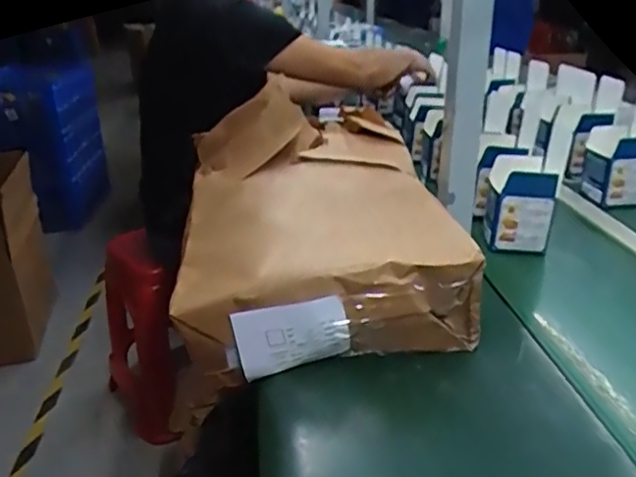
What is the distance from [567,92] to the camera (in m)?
1.184

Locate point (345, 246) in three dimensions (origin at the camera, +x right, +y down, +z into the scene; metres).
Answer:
(0.029, 0.009, 0.607)

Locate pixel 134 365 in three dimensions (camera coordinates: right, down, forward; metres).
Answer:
(-0.508, 0.352, 1.629)

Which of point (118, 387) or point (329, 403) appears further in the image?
point (118, 387)

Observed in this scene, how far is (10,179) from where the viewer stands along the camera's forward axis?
151.2cm

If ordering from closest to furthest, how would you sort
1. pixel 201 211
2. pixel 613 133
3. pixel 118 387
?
pixel 201 211 < pixel 613 133 < pixel 118 387

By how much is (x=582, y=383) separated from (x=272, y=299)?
1.055 feet

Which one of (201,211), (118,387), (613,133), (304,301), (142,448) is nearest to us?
(304,301)

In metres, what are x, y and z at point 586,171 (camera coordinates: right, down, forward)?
(0.469, -0.118, 1.028)

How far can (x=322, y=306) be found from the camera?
0.582 m

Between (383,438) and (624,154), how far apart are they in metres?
0.646

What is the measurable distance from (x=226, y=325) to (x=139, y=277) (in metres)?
0.892

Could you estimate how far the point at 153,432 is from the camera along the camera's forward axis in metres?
1.453

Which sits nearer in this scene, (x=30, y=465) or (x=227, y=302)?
(x=227, y=302)

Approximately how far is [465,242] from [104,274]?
1561 mm

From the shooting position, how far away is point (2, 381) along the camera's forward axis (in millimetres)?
1627

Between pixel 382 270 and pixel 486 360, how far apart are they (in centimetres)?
15.8

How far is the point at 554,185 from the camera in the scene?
788 millimetres

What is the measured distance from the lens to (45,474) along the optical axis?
130.8 cm

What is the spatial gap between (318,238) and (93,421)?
99.7 centimetres

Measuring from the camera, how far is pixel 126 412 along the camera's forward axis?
5.228 feet

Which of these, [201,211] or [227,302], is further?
[201,211]

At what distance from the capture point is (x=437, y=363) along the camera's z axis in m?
0.621
